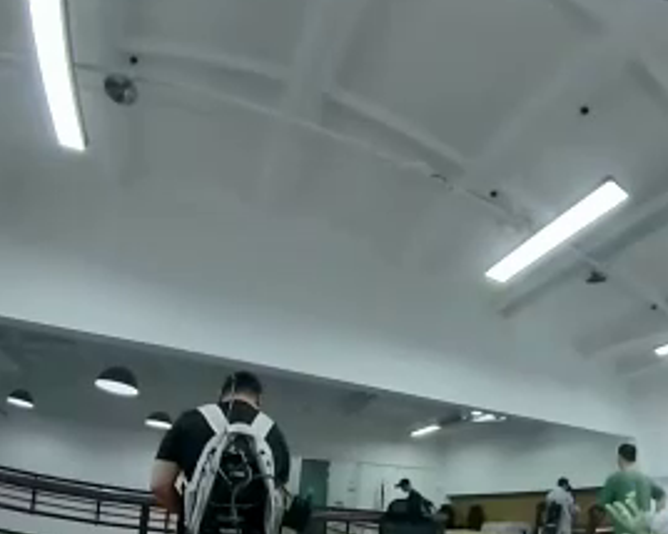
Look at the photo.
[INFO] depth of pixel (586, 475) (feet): 11.9
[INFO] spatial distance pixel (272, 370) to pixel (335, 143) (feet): 6.1
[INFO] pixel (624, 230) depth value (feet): 9.0
